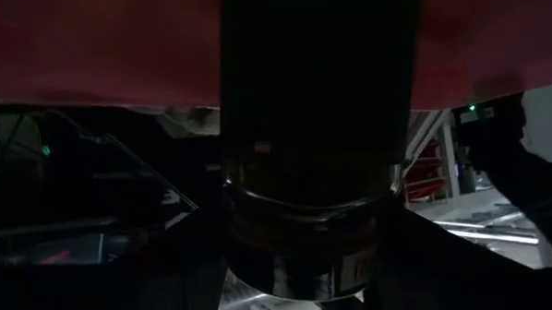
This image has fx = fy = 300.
Input: If I'm looking through this camera, how far away is the dark jar at (310, 215)? Round it. Write numbers in words.
Output: three inches
Input: At what distance from the camera does the surface at (415, 297) appear? Round it. Write numbers in words.
Output: three inches
Input: What's the camera depth reading for the surface at (377, 245)? Round it. Write numbers in words.
Output: three inches
Input: Check which of the surface at (211, 122) and the surface at (455, 59) is farther from the camera.
Output: the surface at (211, 122)
